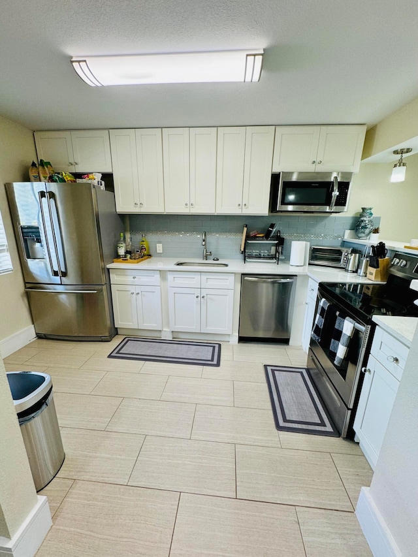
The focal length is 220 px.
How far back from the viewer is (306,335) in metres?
2.44

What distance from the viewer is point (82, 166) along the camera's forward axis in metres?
2.64

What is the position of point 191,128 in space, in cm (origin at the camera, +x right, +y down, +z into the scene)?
(-19, -167, 245)

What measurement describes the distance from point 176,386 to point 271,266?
1.68 m

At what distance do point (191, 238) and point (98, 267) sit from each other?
1226 mm

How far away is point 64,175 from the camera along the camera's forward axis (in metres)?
2.40

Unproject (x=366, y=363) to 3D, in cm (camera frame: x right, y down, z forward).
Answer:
(96, 52, 134)

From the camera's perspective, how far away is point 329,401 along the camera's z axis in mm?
1711

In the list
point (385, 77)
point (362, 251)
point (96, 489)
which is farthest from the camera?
point (362, 251)

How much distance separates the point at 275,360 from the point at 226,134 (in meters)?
2.54

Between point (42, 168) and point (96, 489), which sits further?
point (42, 168)

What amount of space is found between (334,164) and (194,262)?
1942 mm

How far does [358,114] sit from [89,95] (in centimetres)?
245

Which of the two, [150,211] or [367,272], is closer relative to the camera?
[367,272]

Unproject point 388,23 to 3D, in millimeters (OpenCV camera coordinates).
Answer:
(933, -1321, 1139)

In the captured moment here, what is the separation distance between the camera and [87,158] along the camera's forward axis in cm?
262

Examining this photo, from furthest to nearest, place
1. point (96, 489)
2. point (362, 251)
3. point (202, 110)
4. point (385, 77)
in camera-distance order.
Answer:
point (362, 251), point (202, 110), point (385, 77), point (96, 489)

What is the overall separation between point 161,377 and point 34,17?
2.52 metres

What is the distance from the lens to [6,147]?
7.55ft

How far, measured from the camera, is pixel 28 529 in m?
0.93

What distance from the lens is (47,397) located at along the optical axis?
121cm

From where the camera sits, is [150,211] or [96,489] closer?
[96,489]

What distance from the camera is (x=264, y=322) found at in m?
2.58
